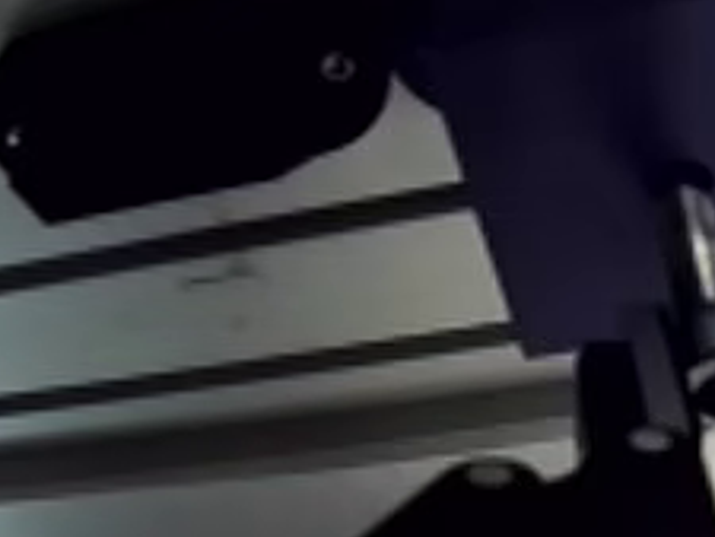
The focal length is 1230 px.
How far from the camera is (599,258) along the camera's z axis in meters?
0.218

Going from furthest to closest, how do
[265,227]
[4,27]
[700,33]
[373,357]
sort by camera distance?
[373,357] > [265,227] > [4,27] > [700,33]

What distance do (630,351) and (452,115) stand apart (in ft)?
0.189

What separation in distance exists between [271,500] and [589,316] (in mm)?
178

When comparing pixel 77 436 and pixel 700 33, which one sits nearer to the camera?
pixel 700 33

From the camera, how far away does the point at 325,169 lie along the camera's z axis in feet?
0.993

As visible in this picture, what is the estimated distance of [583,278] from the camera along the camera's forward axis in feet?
0.727

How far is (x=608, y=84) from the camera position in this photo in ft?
0.632

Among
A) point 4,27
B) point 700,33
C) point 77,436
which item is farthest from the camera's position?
point 77,436

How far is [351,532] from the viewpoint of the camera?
38.8cm

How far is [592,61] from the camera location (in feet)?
0.625

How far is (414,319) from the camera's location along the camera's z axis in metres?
0.334

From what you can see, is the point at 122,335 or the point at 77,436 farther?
the point at 77,436

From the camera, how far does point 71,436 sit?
1.278ft

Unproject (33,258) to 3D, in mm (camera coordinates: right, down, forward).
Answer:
(-91, -2, 333)

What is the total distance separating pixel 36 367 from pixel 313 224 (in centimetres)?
10.7

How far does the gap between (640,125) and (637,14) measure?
2.1 centimetres

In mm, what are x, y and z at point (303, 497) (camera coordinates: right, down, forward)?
(-17, 71, 374)

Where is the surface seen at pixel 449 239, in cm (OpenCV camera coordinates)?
(2.4, -0.7, 31.2)

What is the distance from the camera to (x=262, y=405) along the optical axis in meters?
0.368

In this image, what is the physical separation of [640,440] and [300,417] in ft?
0.792

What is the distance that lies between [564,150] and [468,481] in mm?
88

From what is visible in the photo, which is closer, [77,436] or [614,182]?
[614,182]
